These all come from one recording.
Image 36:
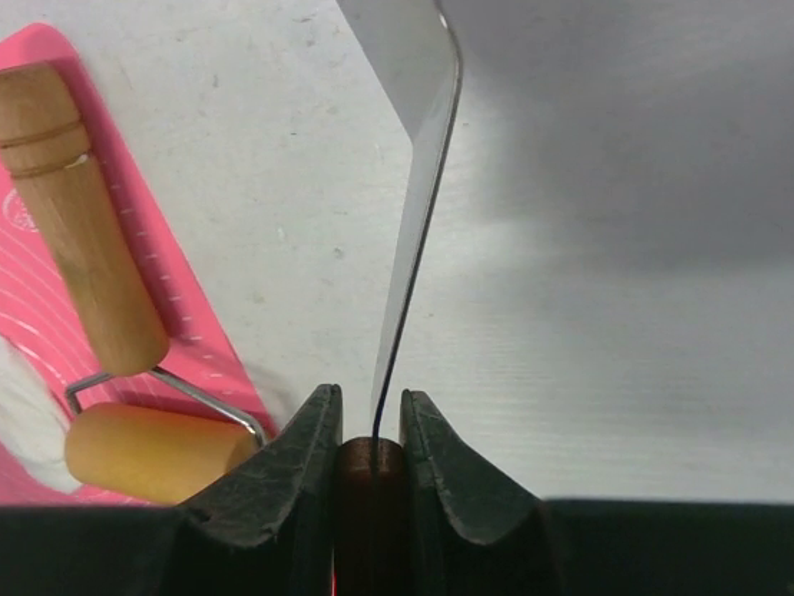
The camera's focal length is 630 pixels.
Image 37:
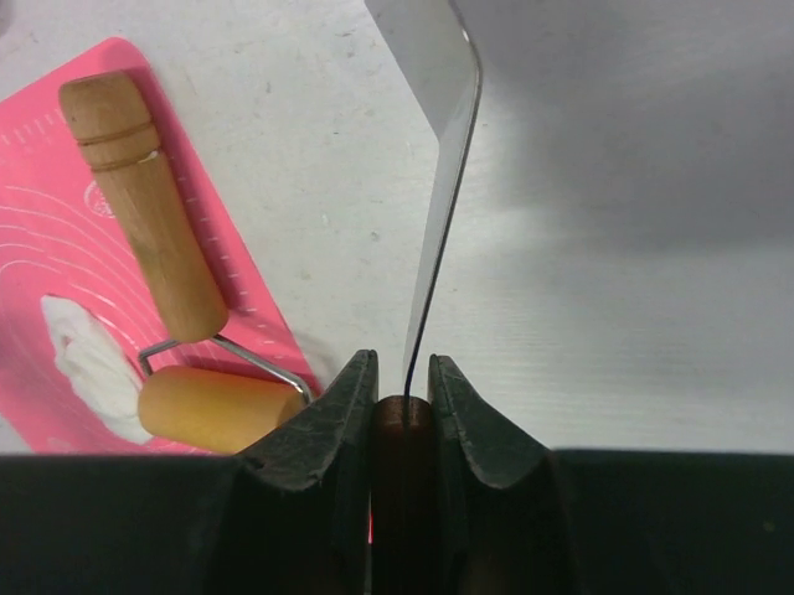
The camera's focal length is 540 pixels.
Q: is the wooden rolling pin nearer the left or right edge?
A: Left
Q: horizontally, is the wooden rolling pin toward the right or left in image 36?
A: Left
